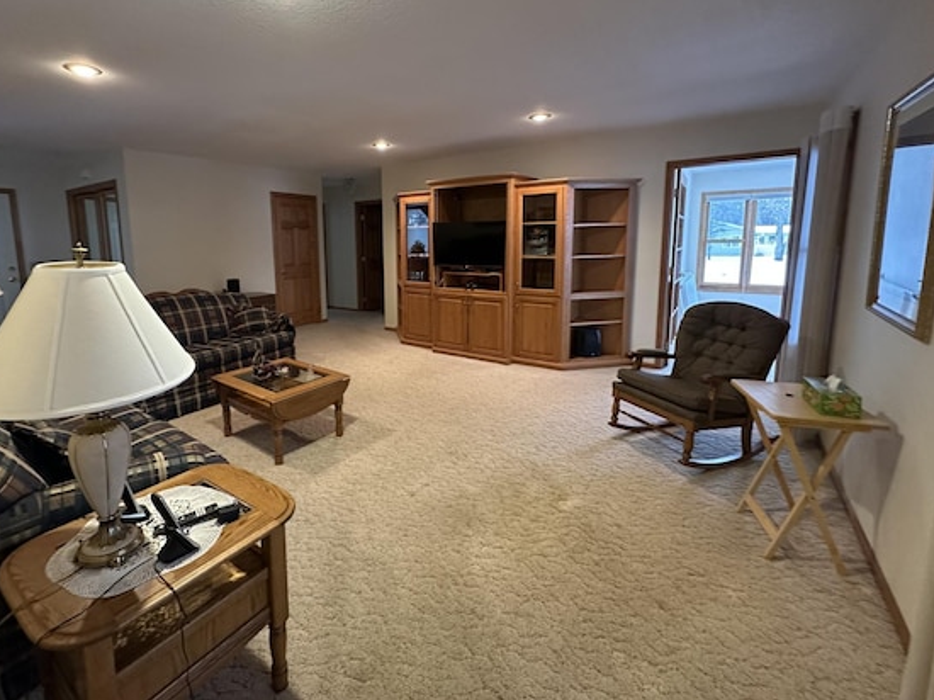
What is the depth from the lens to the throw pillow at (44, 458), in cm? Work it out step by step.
Opposite edges: (10, 423), (67, 482)
Actual size across the line of sight ≈ 29.9 cm
Size in pixels = sqrt((67 - 10)^2 + (482 - 423)^2) = 82 px
Focal length ≈ 460 px
Depth = focal length * actual size / size in pixels = 460 * 29.9 / 82 = 167.7 cm
